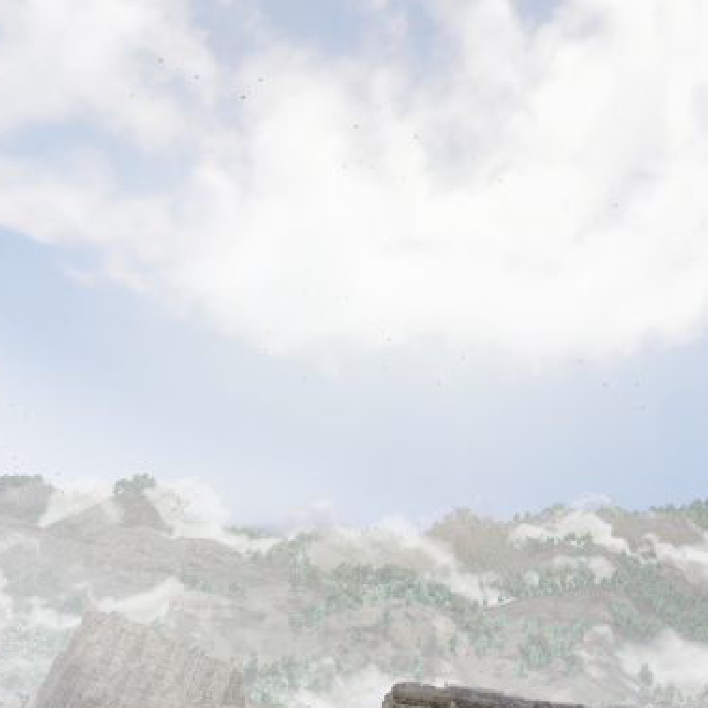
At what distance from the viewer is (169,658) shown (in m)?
72.3

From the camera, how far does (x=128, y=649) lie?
70900 millimetres

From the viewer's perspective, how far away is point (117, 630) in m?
70.9

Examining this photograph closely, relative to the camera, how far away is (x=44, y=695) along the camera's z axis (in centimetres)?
7115

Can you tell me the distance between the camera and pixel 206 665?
3252 inches

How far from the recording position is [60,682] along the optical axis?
221ft

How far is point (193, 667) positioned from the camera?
3204 inches

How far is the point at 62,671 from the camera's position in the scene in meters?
70.7
